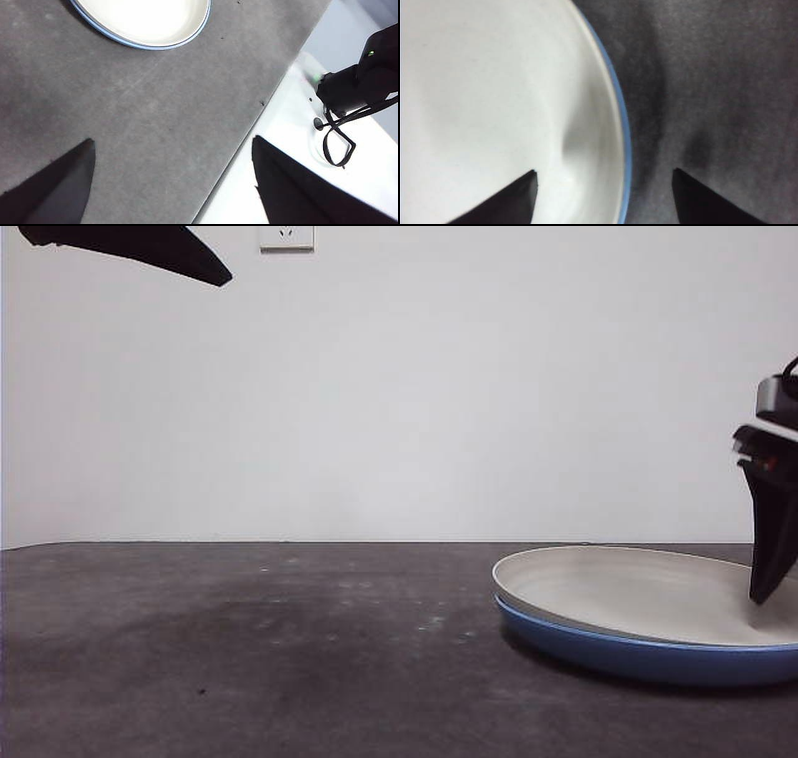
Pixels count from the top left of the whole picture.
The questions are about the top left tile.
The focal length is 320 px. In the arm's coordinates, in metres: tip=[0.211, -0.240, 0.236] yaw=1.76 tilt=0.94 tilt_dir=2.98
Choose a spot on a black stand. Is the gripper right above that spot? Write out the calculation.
Black stand: at (355, 90)
Where the gripper would land: (77, 206)
Offset right in the image ≈ 0.341 m
Offset up in the image ≈ 0.153 m
Image right, in the arm's axes = (cos(yaw), sin(yaw)) = (cos(1.76), sin(1.76)) = (-0.188, 0.982)
Image up, in the arm's axes = (-sin(yaw), cos(yaw)) = (-0.982, -0.188)
Move = offset right × image right + offset up × image up = 0.341 × (-0.188, 0.982) + 0.153 × (-0.982, -0.188) = (-0.214, 0.306) m
New position = tip + move = (0.211, -0.240) + (-0.214, 0.306) = (-0.003, 0.066) m
Length of the move = √((-0.214)² + 0.306²) = 0.373 m
Lined up (within 0.02 m)? 0.373 ≥ 0.02, so no
